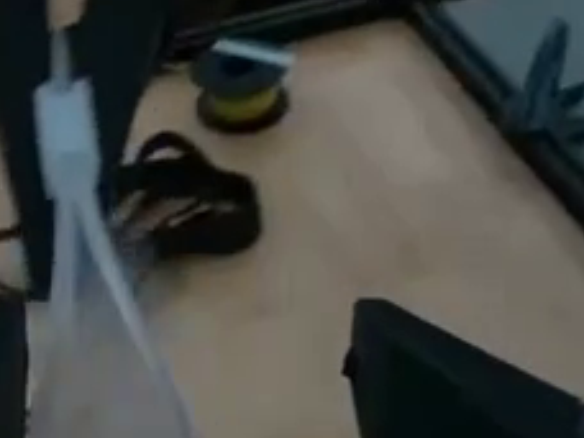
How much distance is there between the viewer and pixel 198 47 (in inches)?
25.45

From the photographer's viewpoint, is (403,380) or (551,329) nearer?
(403,380)

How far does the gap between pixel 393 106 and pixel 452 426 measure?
1.732 feet

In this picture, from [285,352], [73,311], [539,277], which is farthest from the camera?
[539,277]

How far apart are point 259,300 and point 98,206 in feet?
1.17

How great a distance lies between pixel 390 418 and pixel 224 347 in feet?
1.20

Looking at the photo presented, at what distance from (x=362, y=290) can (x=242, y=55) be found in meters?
0.20

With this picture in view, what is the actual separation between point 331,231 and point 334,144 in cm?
8.1

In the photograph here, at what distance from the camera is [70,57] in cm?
13.0

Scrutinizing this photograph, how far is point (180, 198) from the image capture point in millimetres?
519

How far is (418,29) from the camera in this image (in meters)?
0.66

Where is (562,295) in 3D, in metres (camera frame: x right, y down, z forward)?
(0.136, 0.040, 0.477)

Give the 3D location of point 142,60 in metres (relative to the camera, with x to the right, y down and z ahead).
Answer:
(-0.024, -0.026, 0.132)

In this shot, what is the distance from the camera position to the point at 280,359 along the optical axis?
1.474 feet

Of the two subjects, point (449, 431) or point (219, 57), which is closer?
point (449, 431)

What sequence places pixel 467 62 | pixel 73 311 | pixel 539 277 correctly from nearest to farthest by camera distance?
pixel 73 311, pixel 539 277, pixel 467 62

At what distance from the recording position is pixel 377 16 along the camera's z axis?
0.67m

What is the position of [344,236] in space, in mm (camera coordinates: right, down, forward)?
(28, 10, 512)

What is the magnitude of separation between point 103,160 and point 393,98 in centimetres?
49.1

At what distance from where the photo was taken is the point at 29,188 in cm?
12.7

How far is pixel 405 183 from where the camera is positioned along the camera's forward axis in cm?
54.3

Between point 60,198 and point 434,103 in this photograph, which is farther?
point 434,103

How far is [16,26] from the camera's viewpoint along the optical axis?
0.420ft
